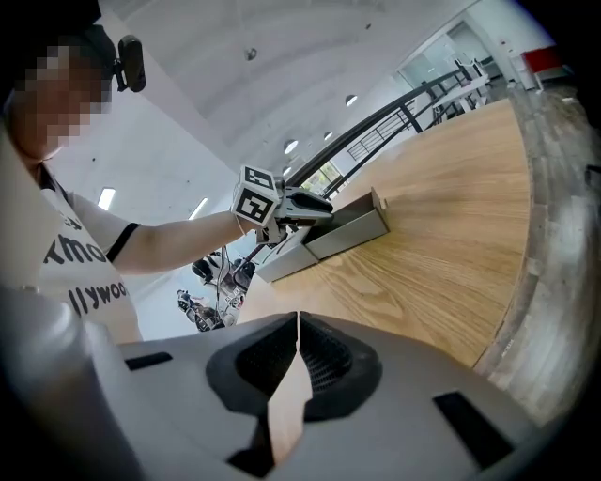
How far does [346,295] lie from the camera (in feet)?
0.63

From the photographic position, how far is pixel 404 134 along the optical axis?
151.91 inches

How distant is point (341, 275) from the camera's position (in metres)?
0.24

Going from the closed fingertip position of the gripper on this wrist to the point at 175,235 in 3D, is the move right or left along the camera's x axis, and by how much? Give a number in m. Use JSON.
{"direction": "left", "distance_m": 0.254}

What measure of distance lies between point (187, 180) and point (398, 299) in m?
5.06

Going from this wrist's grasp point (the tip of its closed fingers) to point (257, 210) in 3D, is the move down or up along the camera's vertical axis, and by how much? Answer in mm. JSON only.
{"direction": "up", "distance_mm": 108}

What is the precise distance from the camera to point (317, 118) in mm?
4760

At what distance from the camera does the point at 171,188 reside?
3.04 metres

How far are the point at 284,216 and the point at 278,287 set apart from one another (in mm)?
232

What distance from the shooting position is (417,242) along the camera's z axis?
158mm

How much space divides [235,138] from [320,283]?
479.4 cm

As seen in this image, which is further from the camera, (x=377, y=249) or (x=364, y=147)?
(x=364, y=147)

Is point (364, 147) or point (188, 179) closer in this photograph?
point (188, 179)

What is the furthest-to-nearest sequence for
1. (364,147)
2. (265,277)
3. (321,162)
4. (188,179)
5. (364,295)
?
(364,147), (188,179), (321,162), (265,277), (364,295)

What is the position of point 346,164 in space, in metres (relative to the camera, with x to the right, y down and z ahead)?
(2.496, -4.084, 6.655)

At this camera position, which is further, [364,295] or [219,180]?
[219,180]

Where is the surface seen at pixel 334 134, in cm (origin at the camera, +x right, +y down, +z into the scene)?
(188.8, -574.9, 634.3)

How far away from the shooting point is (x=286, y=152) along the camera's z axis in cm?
404.1

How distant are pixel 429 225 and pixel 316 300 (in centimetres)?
21.0

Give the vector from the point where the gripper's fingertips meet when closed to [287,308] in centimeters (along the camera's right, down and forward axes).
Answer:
(-1.7, 8.4, 17.2)

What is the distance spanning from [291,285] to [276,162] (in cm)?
666.9

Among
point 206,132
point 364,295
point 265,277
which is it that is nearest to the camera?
point 364,295

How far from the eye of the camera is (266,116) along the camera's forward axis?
337.1 centimetres

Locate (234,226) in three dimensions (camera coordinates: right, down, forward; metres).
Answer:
(-0.137, -0.034, 0.282)

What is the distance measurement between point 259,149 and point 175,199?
330.2cm

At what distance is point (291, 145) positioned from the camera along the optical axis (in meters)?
3.79

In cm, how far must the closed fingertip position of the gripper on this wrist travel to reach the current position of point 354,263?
16.5
